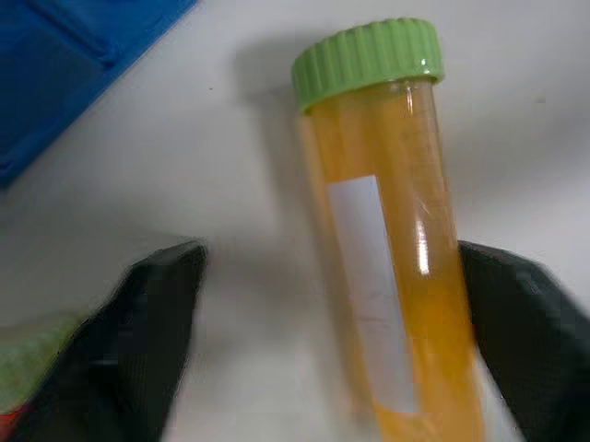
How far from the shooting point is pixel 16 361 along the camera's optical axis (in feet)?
0.276

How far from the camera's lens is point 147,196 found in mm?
105

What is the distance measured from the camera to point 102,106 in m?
0.103

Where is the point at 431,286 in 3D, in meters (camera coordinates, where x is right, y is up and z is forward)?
(0.030, -0.015, 0.082)

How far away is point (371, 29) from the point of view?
0.076 metres

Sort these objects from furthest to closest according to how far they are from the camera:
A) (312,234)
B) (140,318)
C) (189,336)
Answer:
(312,234)
(189,336)
(140,318)

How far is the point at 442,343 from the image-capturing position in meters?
0.083

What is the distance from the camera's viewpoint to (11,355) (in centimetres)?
8.5

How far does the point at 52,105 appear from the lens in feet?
0.307

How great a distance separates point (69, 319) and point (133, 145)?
5.2cm

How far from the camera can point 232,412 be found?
10.6cm

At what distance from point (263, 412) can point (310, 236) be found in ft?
0.178

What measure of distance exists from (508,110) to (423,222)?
0.159 ft

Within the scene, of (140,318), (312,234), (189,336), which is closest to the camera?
(140,318)

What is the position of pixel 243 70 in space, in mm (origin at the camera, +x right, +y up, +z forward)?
(-15, 43, 103)

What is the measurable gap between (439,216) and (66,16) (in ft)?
0.304

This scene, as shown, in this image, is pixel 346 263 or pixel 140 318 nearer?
pixel 140 318

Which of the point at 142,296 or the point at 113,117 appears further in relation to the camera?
the point at 113,117

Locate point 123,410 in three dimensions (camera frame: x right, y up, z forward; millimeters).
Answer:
(-29, -32, 61)

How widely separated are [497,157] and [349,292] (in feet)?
0.188

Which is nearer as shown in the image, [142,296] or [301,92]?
[142,296]

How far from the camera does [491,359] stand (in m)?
0.082
